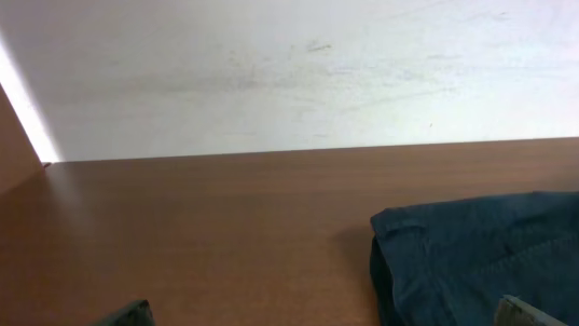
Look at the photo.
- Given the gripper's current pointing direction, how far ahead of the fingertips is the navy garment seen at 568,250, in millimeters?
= 216
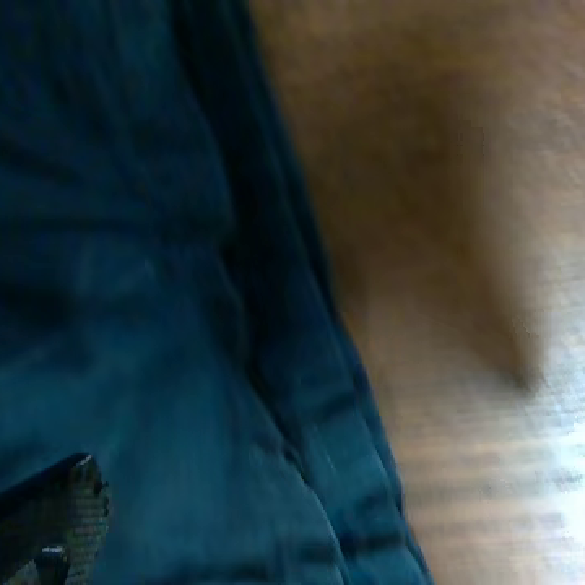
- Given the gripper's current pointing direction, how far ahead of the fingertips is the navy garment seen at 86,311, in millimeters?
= 33
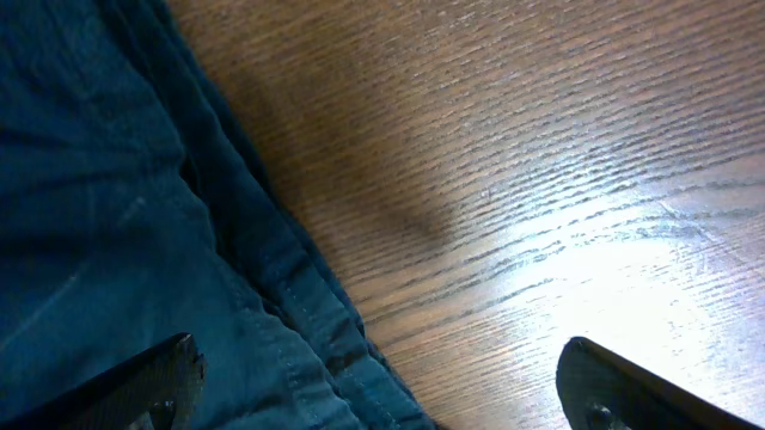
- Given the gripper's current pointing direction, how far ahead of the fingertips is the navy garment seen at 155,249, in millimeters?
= 30
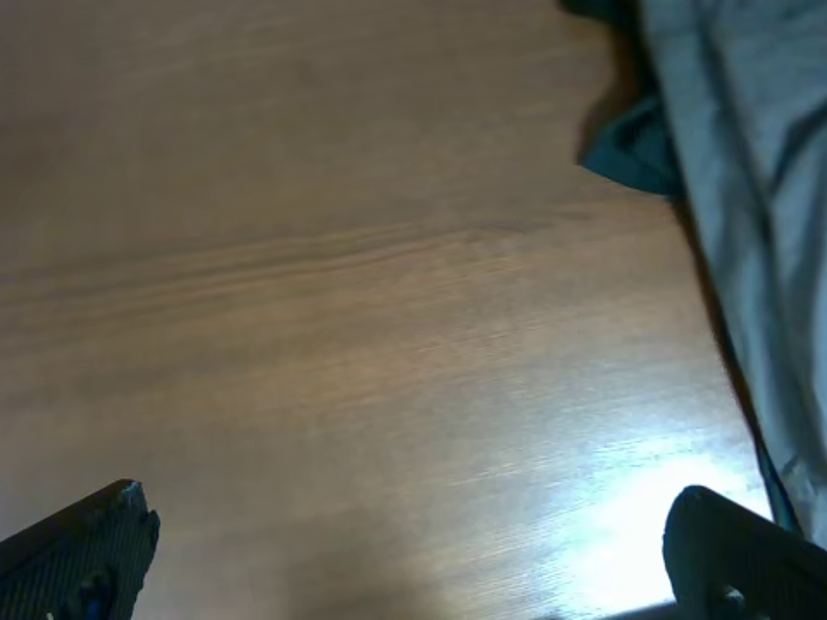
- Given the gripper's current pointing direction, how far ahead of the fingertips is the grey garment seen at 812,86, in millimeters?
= 341
